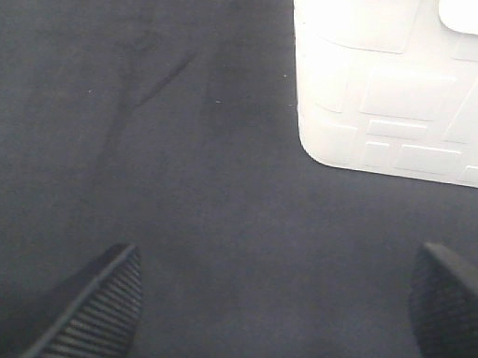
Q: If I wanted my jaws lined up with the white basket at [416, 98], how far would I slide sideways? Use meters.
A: Right: 0.086 meters.
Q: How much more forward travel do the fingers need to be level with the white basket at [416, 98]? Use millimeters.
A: 166 millimeters.
